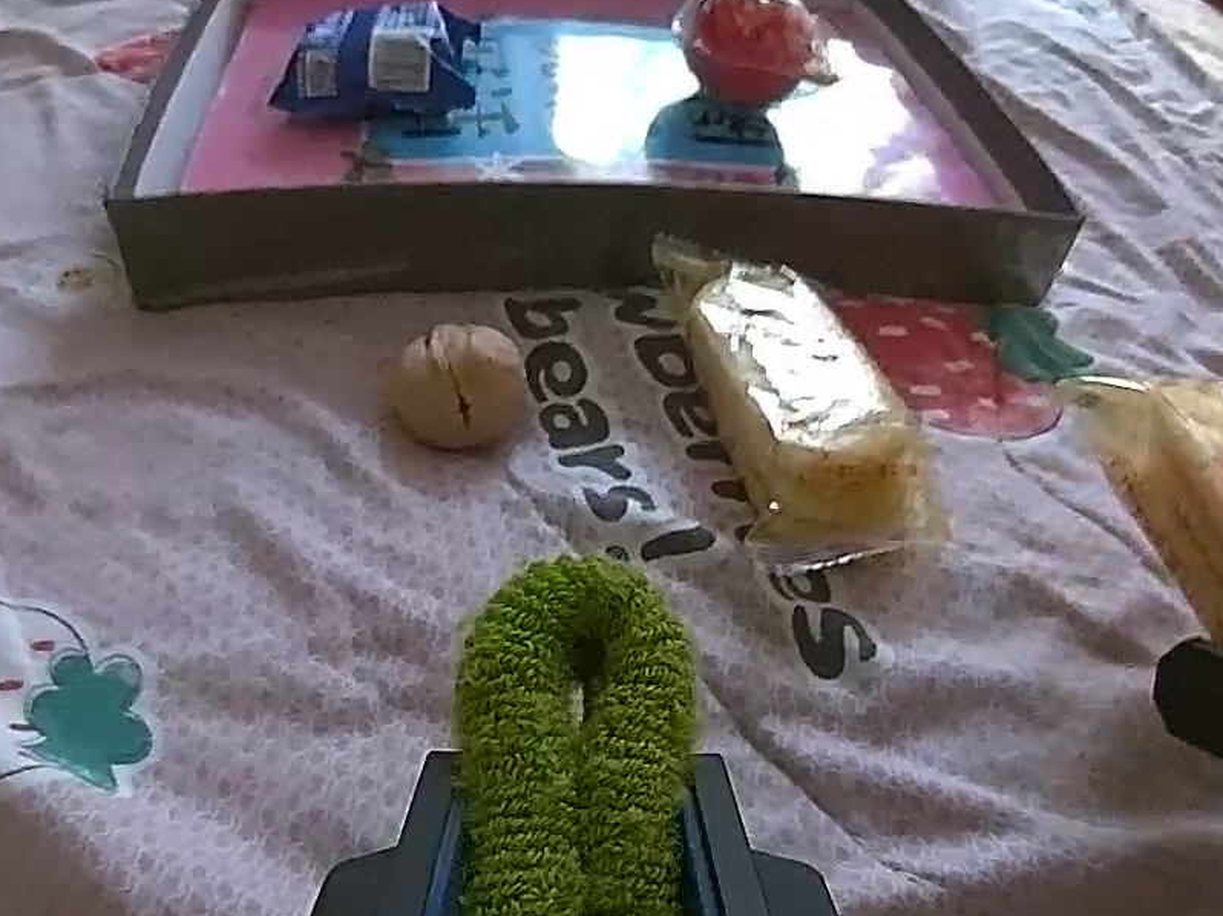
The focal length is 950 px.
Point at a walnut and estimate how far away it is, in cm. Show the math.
Location: (457, 388)
Endpoints: (386, 388), (526, 388)
Span in the image = 526 - 386 = 140 px
Real span ≈ 3.4 cm
Depth = focal length × real span / span in the image = 950 × 3.4 / 140 = 23.1 cm
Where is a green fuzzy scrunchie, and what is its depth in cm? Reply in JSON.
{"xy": [584, 867], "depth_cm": 10.3}
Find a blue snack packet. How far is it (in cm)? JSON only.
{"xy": [377, 58], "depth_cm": 29.2}
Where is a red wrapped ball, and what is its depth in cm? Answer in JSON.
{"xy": [748, 35], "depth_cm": 29.3}
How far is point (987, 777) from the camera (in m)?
0.172
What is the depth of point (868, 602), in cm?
20.0
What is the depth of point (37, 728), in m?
0.162
